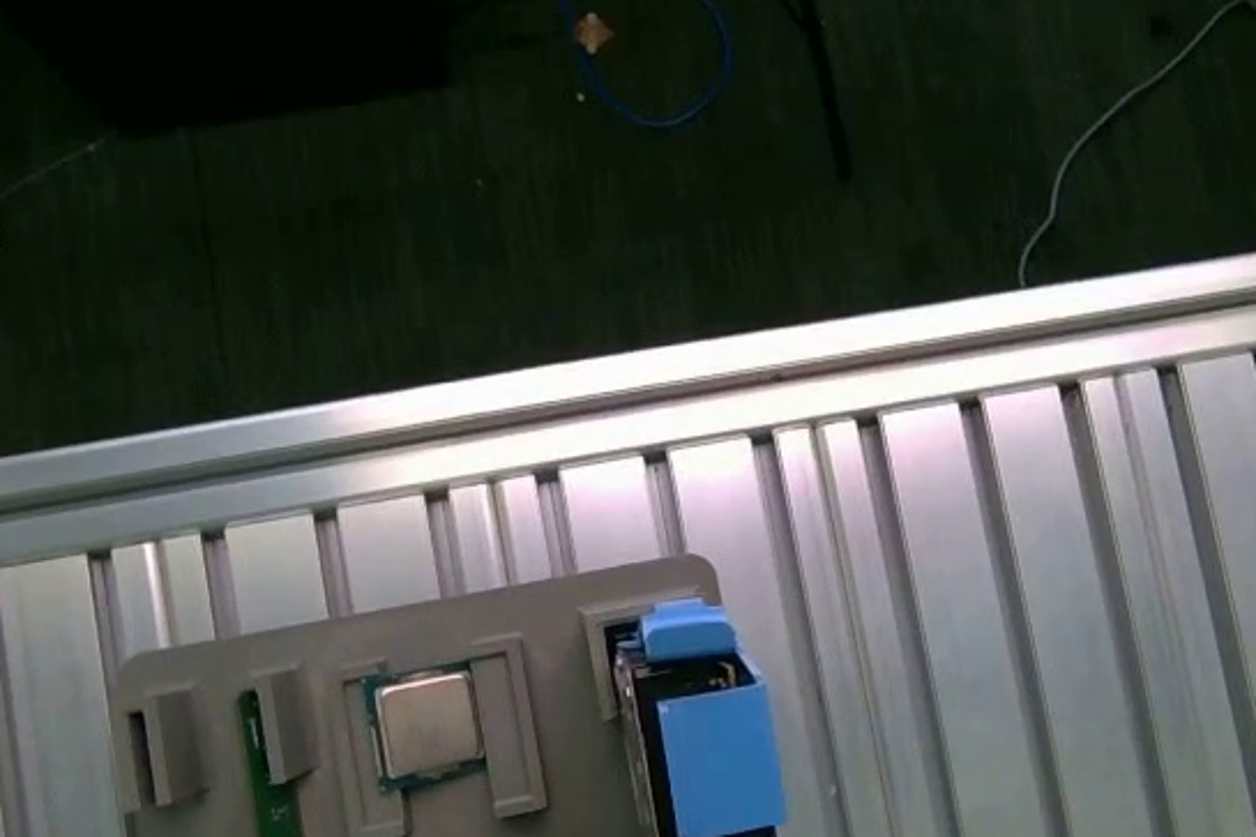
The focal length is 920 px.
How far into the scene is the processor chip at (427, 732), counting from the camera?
302 mm

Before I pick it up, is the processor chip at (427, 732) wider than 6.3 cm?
no

